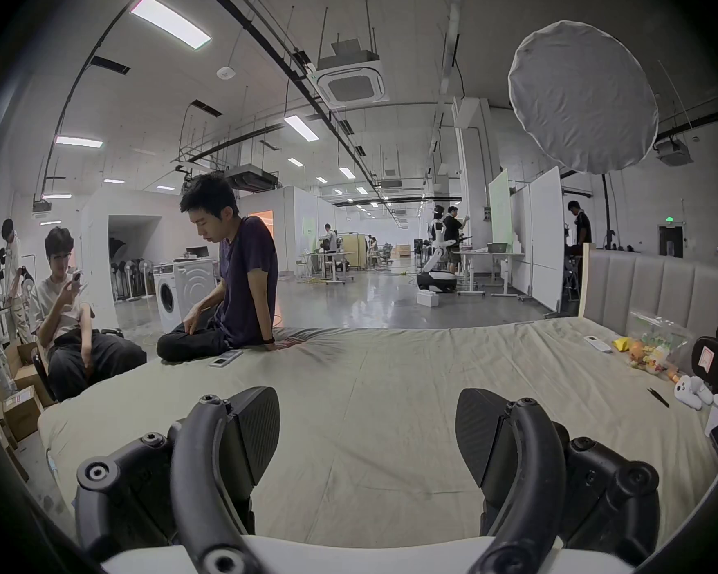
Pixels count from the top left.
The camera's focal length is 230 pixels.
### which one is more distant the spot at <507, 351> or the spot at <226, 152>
spot at <226, 152>

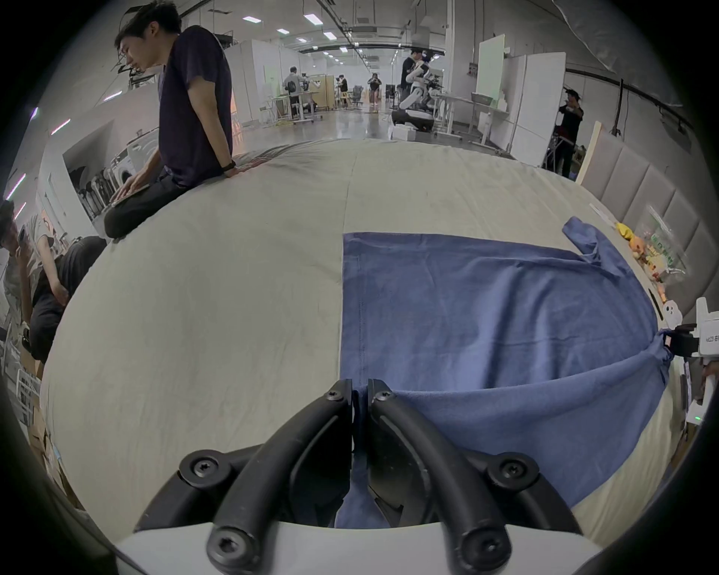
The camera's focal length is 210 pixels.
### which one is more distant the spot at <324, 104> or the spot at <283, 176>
spot at <324, 104>

